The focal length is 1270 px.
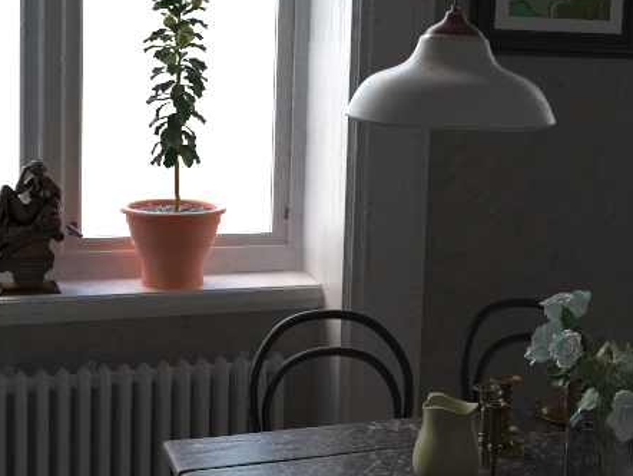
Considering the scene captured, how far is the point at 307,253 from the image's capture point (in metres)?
3.56

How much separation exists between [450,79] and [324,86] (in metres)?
1.27

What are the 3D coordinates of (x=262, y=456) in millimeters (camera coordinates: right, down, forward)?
(-106, 444, 2656)

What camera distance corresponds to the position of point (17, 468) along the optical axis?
127 inches

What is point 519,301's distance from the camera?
3.26m

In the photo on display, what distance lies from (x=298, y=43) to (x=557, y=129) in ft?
2.46

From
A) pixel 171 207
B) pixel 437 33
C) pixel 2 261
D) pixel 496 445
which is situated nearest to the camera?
pixel 437 33

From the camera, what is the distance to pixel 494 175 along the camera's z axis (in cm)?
335

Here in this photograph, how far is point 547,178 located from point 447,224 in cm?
31

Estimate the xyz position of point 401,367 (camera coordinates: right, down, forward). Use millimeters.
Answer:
(208, 314, 3100)

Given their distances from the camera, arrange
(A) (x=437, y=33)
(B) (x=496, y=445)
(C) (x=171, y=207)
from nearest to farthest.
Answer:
(A) (x=437, y=33)
(B) (x=496, y=445)
(C) (x=171, y=207)

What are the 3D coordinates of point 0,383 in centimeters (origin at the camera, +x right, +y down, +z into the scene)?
(-75, 34, 318)

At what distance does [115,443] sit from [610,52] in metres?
1.66

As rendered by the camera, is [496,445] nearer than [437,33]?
No

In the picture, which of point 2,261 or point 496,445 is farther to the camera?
point 2,261

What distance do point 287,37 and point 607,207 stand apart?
101 centimetres

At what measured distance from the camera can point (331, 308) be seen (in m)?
3.37

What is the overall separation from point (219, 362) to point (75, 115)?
74cm

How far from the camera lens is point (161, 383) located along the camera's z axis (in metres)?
3.31

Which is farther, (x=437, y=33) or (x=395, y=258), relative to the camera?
(x=395, y=258)

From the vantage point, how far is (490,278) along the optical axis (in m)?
3.40

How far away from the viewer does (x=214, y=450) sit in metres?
2.70

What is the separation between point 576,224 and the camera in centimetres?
345
